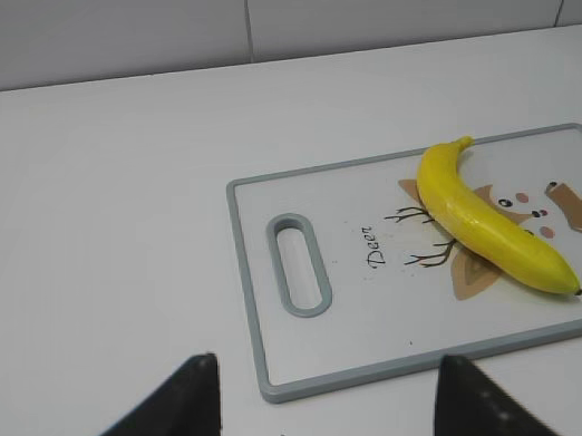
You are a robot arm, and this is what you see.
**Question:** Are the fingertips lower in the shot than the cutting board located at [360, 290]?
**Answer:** Yes

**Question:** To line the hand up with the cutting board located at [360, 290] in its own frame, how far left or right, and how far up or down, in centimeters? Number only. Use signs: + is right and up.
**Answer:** [3.0, -10.9]

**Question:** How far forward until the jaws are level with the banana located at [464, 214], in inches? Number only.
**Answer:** 12.7

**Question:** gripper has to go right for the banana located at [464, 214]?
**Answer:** Yes

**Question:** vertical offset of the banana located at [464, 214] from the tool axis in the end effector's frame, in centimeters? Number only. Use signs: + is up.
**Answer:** -5.4

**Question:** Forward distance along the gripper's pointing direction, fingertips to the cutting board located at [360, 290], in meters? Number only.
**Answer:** 0.293

